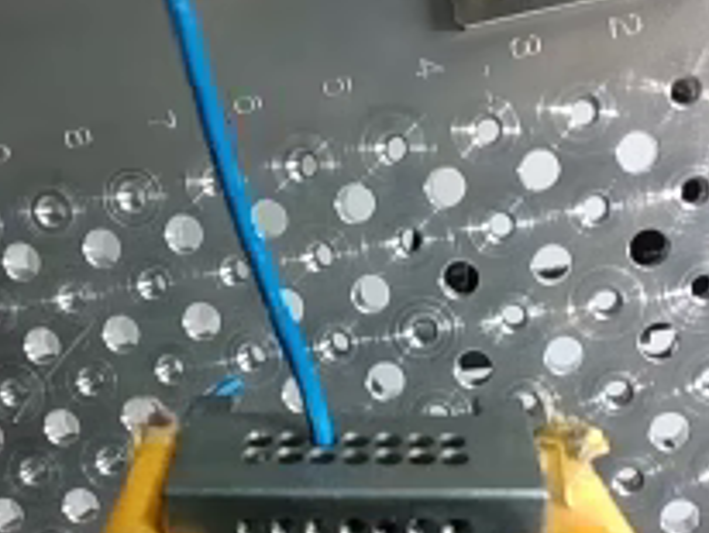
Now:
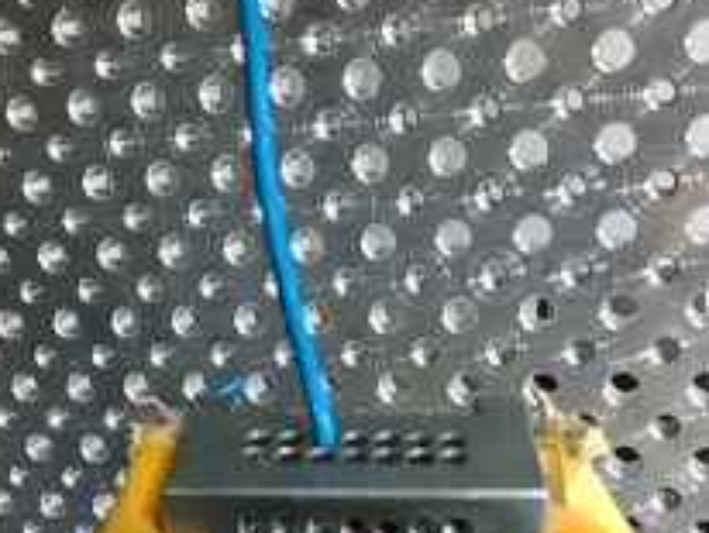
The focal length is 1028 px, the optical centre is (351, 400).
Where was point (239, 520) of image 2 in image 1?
moved
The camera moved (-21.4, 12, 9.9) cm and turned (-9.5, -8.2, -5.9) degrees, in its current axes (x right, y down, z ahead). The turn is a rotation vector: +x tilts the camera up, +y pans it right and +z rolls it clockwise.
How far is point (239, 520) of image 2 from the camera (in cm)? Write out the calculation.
In image 1: it moved, so can't triangulate
Depth ~ 11.5 cm
